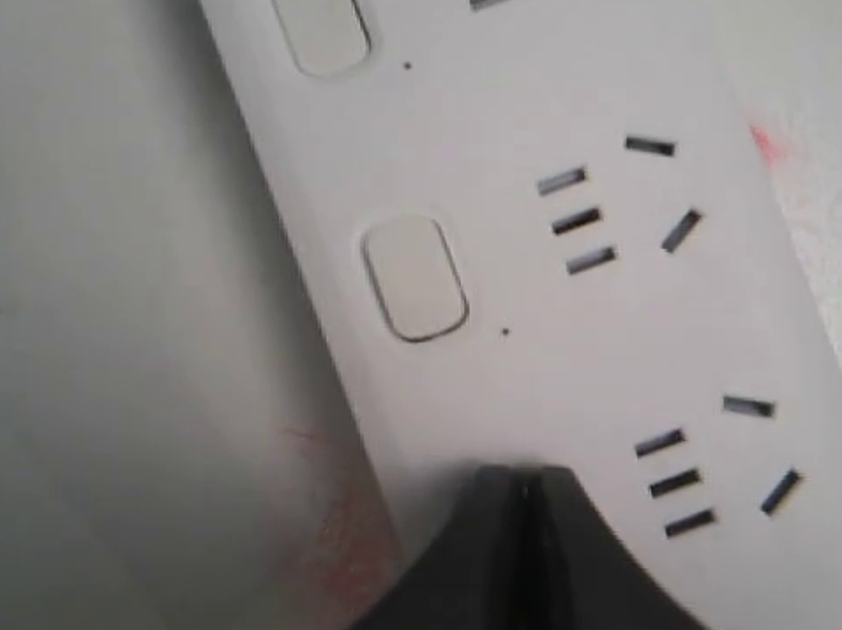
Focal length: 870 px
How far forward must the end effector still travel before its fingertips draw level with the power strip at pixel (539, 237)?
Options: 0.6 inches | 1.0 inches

1.0 inches

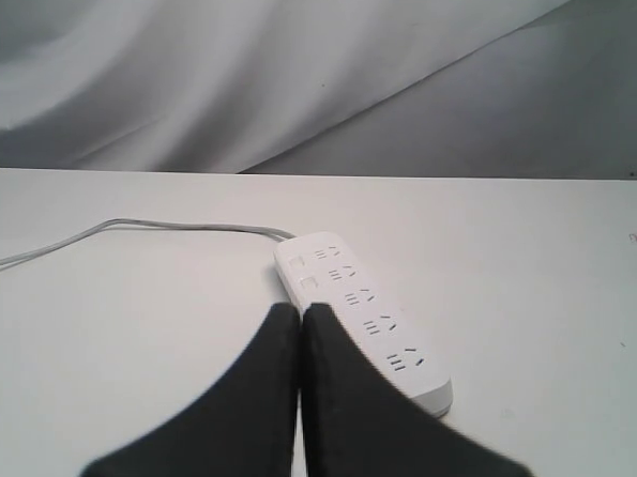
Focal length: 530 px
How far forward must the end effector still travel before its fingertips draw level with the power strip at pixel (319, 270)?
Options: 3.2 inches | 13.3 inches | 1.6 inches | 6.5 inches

13.3 inches

